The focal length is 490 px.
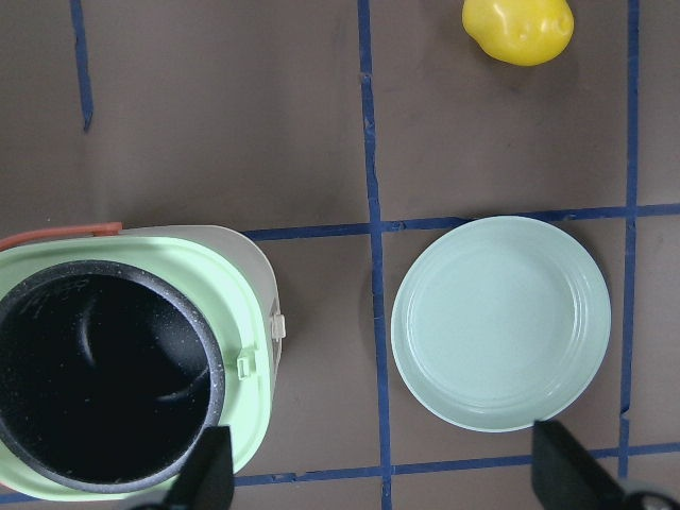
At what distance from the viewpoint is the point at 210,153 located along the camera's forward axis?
435 millimetres

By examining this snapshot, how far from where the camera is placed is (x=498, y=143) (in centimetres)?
44.4

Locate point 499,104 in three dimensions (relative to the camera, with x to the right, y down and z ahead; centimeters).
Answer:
(13.7, -13.2, 43.9)

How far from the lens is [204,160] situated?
1.430ft

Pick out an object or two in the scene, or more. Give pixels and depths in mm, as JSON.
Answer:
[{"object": "cooker", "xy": [117, 373], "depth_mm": 384}]

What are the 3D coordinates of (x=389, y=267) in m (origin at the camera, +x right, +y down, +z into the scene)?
(0.040, 0.014, 0.456)

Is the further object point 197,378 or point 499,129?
point 499,129

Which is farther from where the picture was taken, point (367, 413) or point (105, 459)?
point (367, 413)

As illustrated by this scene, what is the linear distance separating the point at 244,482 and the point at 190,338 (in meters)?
0.176

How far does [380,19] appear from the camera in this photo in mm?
426

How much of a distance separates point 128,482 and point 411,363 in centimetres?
25.4

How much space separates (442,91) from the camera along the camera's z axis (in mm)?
436

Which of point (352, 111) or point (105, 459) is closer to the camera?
point (105, 459)

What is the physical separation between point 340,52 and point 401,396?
1.056 feet

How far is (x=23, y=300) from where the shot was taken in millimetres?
267

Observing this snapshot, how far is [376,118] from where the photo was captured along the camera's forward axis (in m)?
0.437

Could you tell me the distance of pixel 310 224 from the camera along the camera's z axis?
0.447m

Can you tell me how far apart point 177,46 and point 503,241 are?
1.094 feet
